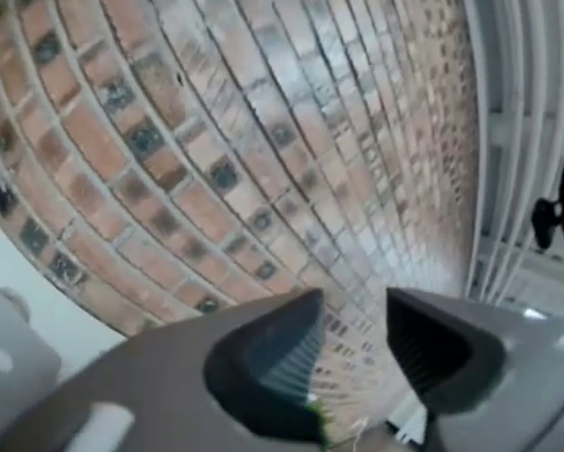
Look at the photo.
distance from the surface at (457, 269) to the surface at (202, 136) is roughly 78 in
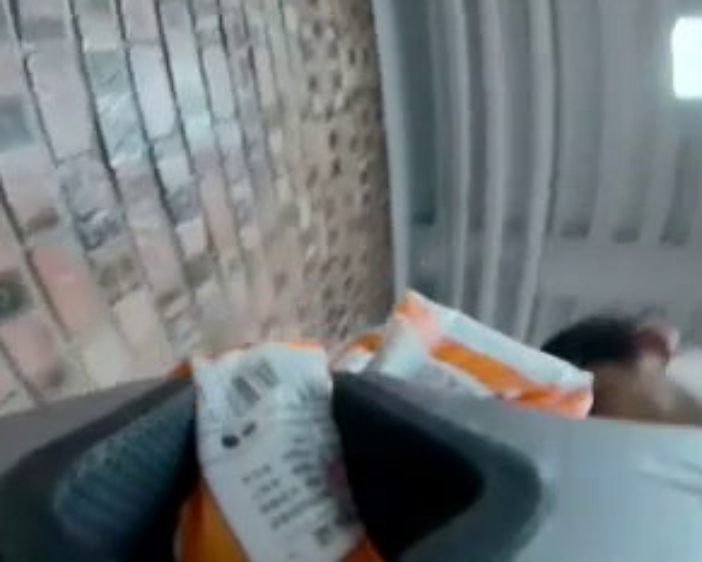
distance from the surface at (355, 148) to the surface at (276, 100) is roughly 15 in
